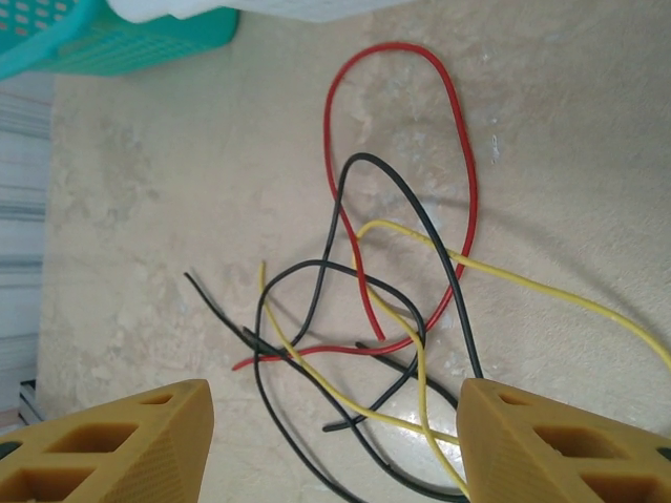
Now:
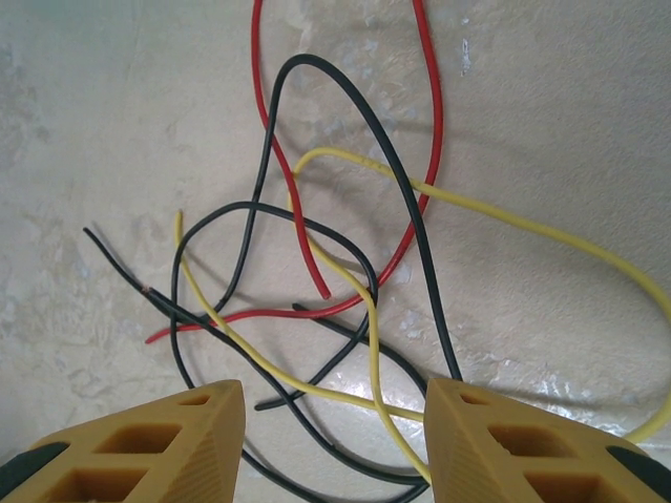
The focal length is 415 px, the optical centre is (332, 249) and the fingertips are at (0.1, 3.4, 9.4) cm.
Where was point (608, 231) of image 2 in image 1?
[616, 293]
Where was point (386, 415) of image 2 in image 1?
[432, 438]
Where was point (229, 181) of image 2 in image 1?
[304, 239]
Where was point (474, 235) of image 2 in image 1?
[504, 292]
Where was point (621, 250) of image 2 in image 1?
[627, 309]
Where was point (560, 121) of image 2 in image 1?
[572, 202]
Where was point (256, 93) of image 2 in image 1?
[327, 171]
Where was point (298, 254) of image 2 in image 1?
[359, 301]
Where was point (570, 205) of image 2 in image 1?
[583, 270]
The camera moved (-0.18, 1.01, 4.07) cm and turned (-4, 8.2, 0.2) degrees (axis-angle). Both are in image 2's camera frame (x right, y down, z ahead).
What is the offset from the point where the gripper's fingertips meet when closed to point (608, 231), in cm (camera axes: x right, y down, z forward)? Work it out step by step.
In image 1: (616, 293)
Lens distortion: small
Corrected for the turn = (616, 293) rotated by (4, -8.2, -0.2) degrees = (535, 261)
Parallax in x = 535 - 608 = -73 px
Pixels from centre = 535 - 332 = 203 px
Depth = (focal length · move right - pixels from centre · move ahead) / parallax = (415 · (-0.18) - 203 · 4.07) / (-73) = (-74.7 - 826.21) / (-73) = -900.91 / (-73) = 12.3 cm
Right of the camera = (x - centre x) · depth / focal length = (608 - 332) · 12.3 / 415 = 8.2 cm
Down from the camera = (y - centre y) · depth / focal length = (231 - 249) · 12.3 / 415 = -0.5 cm
From the fingertips = (right, down, depth) - fingertips = (8.2, -0.5, 12.3) - (0.1, 3.4, 9.4) = (8.1, -3.9, 2.9) cm
Would closing now pinch that exact spot? no
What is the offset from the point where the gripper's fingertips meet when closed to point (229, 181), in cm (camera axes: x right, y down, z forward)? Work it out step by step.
In image 1: (304, 239)
Lens distortion: small
Corrected for the turn = (304, 239) rotated by (4, -8.2, -0.2) degrees = (243, 210)
Parallax in y = 210 - 181 = 29 px
Pixels from centre = 210 - 249 = -39 px
Depth = (focal length · move down - pixels from centre · move ahead) / parallax = (415 · 1.01 - (-39) · 4.07) / 29 = (419.15 - (-158.73)) / 29 = 577.88 / 29 = 19.9 cm
Right of the camera = (x - centre x) · depth / focal length = (229 - 332) · 19.9 / 415 = -4.9 cm
Down from the camera = (y - centre y) · depth / focal length = (181 - 249) · 19.9 / 415 = -3.3 cm
From the fingertips = (right, down, depth) - fingertips = (-4.9, -3.3, 19.9) - (0.1, 3.4, 9.4) = (-5.0, -6.7, 10.5) cm
Would closing now pinch that exact spot? no
